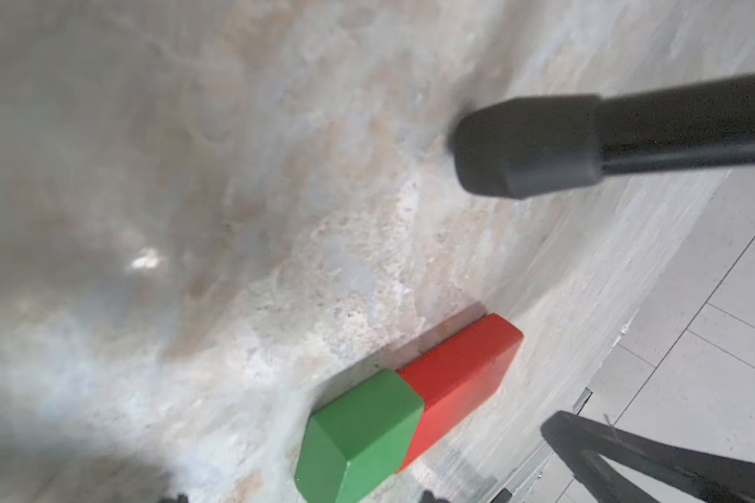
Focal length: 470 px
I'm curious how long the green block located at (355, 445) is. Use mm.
40 millimetres
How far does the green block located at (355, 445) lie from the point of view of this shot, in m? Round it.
0.11 metres
